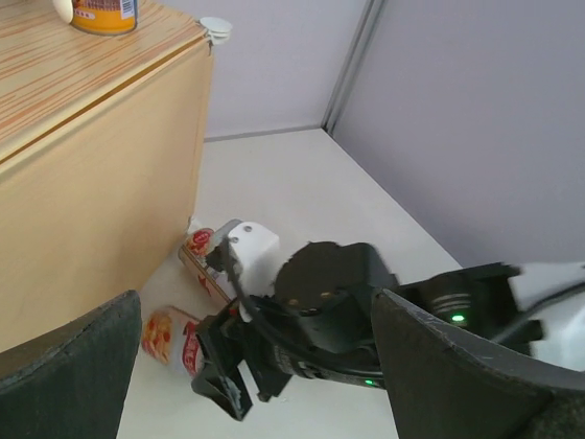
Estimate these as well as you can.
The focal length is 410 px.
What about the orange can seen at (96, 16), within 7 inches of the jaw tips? no
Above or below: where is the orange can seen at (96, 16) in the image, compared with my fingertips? above
